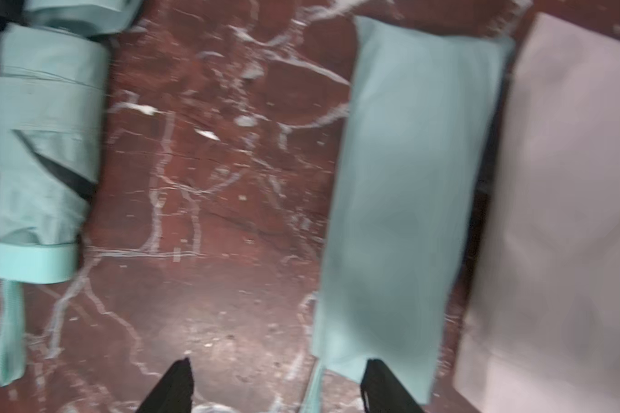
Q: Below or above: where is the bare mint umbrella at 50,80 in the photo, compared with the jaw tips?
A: above
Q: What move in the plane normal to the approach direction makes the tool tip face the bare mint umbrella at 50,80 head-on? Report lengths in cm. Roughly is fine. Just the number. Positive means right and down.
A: (-15, -6)
